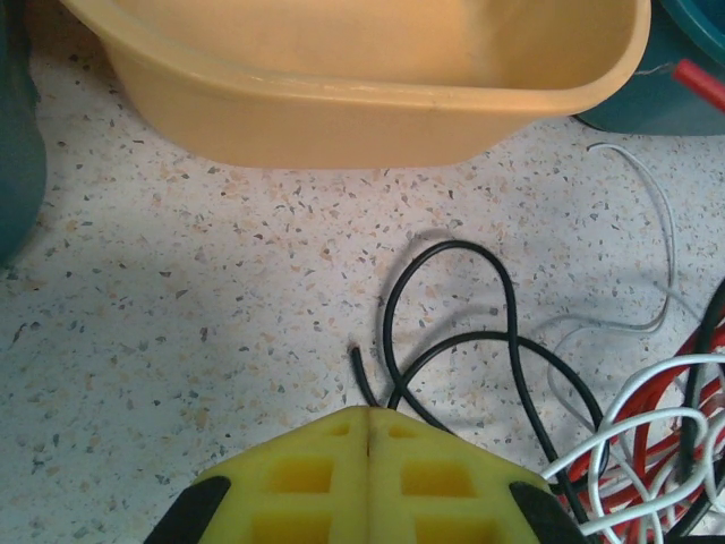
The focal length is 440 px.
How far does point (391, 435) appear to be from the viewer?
78 mm

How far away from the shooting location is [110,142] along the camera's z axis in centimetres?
13.6

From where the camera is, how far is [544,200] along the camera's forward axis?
0.187m

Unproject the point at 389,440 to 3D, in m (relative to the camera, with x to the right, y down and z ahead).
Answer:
(0.005, 0.029, 0.076)

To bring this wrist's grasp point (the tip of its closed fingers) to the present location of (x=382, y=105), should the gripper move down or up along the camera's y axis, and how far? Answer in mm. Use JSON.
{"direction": "up", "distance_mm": 70}

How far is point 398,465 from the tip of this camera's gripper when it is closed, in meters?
0.025

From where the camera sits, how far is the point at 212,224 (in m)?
0.141

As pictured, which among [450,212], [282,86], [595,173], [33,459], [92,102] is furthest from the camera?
[595,173]

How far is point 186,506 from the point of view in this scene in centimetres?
5.8

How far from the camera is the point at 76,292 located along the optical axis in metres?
0.125

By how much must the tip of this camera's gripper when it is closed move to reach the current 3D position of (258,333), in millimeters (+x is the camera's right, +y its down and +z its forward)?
(-34, -15, 46)

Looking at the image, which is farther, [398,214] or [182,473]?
[398,214]

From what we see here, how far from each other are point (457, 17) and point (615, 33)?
3.01 inches

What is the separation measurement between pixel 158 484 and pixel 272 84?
109 mm

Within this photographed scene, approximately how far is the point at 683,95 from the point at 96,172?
0.675 feet

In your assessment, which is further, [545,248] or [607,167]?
[607,167]

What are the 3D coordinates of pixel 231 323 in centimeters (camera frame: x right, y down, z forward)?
(-4.1, 1.6, 13.7)

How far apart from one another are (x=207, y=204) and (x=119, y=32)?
0.221ft

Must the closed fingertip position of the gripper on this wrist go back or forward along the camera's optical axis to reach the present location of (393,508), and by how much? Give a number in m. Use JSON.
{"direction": "back", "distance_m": 0.036}

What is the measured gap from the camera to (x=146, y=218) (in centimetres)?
13.5

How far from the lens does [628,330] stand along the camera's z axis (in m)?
0.186

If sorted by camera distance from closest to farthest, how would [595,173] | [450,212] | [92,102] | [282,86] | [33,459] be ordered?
[282,86] < [33,459] < [92,102] < [450,212] < [595,173]

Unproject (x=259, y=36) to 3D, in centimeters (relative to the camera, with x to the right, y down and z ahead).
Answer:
(-3.7, -8.4, 15.7)

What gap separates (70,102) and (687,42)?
196 mm

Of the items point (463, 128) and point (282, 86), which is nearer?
point (282, 86)

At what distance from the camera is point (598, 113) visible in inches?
7.35

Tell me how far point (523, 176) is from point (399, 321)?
8.6 centimetres
